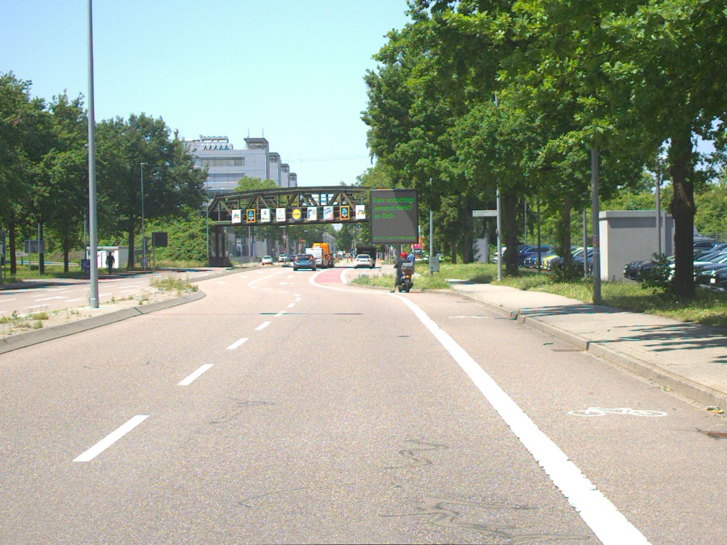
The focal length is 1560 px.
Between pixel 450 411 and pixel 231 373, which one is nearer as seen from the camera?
pixel 450 411

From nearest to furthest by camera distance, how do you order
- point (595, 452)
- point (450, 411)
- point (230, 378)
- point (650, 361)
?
1. point (595, 452)
2. point (450, 411)
3. point (230, 378)
4. point (650, 361)

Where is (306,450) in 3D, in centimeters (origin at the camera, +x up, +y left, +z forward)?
(-134, 43, 1183)

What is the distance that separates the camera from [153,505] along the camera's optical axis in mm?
9281

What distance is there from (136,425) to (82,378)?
469 centimetres

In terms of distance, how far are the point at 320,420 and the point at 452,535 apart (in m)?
5.41

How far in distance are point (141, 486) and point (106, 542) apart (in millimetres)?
1947

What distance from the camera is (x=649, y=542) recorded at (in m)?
8.26

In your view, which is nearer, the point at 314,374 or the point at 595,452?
the point at 595,452

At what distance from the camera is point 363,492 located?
989cm

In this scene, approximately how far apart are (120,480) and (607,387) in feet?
27.4

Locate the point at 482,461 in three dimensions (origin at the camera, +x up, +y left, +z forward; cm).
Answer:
(-138, -87, 1146)

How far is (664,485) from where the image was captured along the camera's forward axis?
10254 millimetres

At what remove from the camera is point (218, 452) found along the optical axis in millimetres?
11793

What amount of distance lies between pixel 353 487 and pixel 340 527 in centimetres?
139

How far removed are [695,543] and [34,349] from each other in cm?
1572

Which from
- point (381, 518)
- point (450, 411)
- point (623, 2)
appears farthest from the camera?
point (623, 2)

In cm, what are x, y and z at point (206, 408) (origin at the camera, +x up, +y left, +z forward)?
(-128, 148, 1472)

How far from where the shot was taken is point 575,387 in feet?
57.1

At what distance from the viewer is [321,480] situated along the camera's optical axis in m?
10.3

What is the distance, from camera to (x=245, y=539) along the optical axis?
26.9ft

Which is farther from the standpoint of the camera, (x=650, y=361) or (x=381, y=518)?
(x=650, y=361)

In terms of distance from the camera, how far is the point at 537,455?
11.6m
